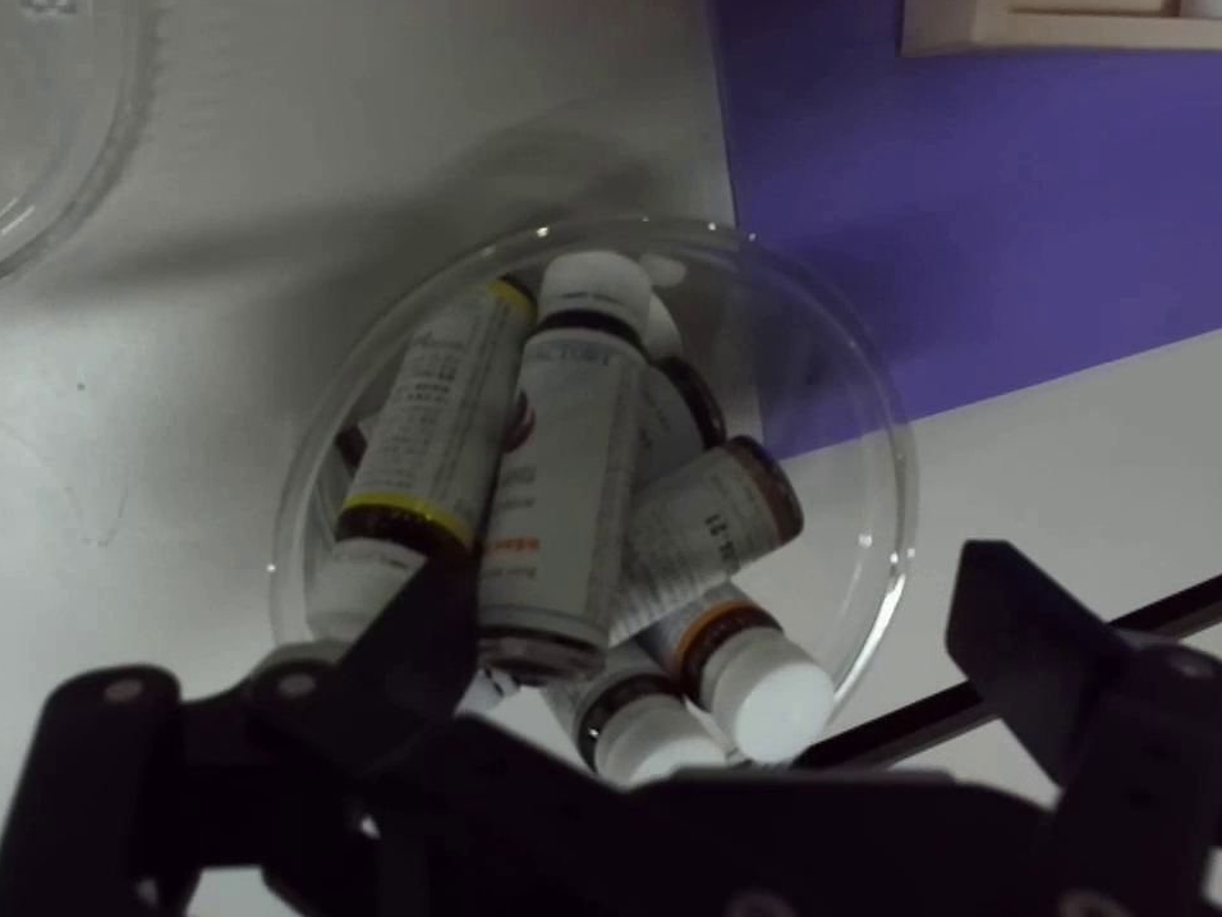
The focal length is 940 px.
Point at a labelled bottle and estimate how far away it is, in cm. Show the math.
Position in the image: (716, 643)
Edge pixels: (705, 709), (782, 632)
Apparent size = √((782 − 705)² + (709 − 632)²) = 109 px
True size ≈ 2.3 cm
Distance = focal length × true size / apparent size = 940 × 2.3 / 109 = 19.8 cm
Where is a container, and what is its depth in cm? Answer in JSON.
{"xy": [757, 311], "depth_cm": 23.8}
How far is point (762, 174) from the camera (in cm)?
22.7
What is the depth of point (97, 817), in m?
0.086
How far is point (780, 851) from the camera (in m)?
0.083
